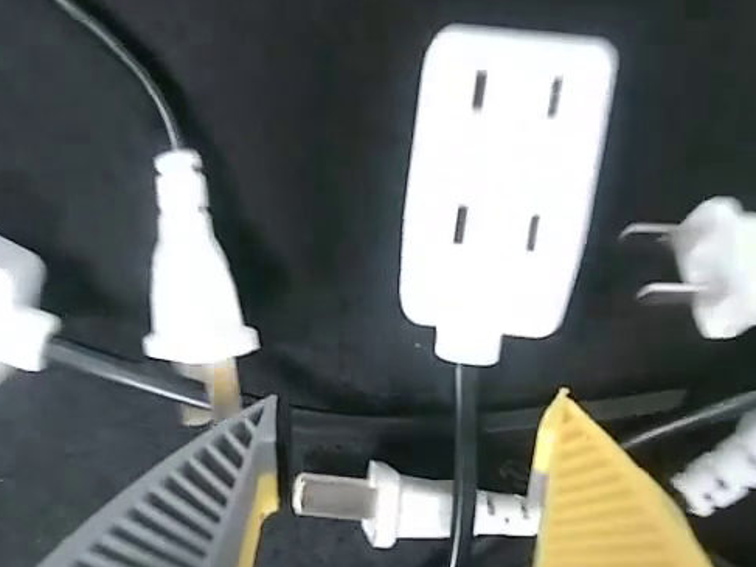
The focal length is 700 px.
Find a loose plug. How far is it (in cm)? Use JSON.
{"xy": [393, 505], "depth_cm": 14.2}
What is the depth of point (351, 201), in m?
0.139
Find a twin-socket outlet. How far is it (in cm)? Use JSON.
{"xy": [505, 179], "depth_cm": 11.7}
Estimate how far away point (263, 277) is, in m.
0.144
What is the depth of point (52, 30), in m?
0.133
